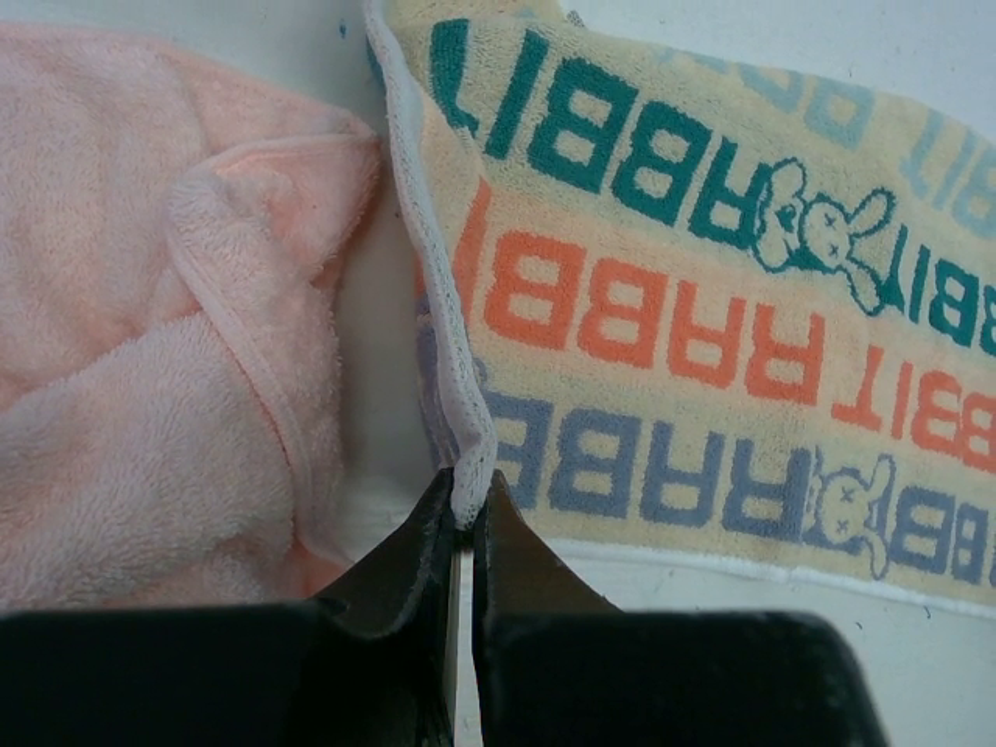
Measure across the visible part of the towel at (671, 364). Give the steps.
Physical size ≈ 20.6 cm
Opposite edges: (641, 546), (723, 61)
Apparent size = √((723 − 641)² + (546 − 61)²) = 492 px
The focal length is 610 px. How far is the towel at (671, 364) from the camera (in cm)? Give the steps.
Depth = focal length × physical size / apparent size = 610 × 20.6 / 492 = 25.5 cm
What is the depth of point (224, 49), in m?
0.186
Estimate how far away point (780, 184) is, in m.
0.268
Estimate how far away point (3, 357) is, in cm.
16.1
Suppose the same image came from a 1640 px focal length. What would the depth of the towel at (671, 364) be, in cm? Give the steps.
Depth = focal length × physical size / apparent size = 1640 × 20.6 / 492 = 68.7 cm
